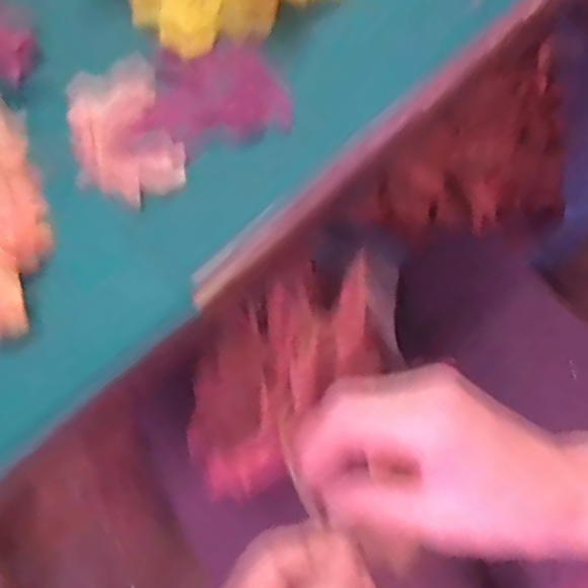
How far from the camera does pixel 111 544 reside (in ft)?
2.847

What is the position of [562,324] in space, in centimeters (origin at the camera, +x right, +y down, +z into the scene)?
(26.2, 3.0, 58.9)

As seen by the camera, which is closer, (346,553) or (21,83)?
(346,553)

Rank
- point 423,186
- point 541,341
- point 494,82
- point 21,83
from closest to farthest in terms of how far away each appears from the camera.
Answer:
1. point 21,83
2. point 541,341
3. point 494,82
4. point 423,186

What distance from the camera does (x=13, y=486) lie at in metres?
0.794

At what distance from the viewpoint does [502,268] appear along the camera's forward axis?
1.995ft

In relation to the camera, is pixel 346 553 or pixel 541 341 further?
pixel 541 341

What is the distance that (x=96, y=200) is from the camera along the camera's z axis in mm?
313

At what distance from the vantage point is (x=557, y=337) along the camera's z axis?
0.590 metres

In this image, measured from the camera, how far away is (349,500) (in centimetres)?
30.9

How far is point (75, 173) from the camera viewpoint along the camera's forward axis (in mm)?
320

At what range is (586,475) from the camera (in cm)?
28.6

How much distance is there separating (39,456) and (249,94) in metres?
0.672

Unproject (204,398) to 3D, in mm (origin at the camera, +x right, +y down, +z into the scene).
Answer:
(-66, 77, 444)

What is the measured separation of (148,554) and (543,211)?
74.7 cm

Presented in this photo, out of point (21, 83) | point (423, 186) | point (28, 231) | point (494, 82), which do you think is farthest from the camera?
point (423, 186)

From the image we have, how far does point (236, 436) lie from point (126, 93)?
0.235 metres

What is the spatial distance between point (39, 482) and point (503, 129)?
0.778 m

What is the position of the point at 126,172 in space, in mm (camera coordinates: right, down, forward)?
(-88, -64, 316)

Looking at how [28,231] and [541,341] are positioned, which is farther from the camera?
[541,341]

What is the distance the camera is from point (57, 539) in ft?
2.694

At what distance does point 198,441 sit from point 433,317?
301mm

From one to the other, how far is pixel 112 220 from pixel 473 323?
421 mm
